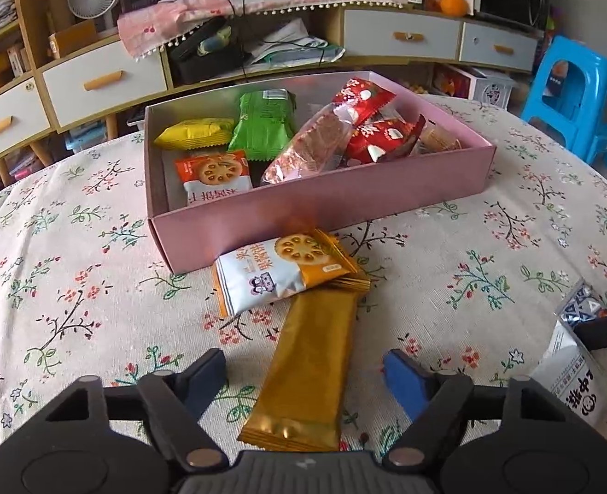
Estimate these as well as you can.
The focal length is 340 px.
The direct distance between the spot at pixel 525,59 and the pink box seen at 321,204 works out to 1581 mm.
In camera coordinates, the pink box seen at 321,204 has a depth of 206 mm.
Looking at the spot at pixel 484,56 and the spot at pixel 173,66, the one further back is the spot at pixel 484,56.
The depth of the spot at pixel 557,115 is 953 mm.
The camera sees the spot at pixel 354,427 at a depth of 134 mm.
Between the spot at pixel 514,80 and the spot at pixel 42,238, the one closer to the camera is the spot at pixel 42,238.
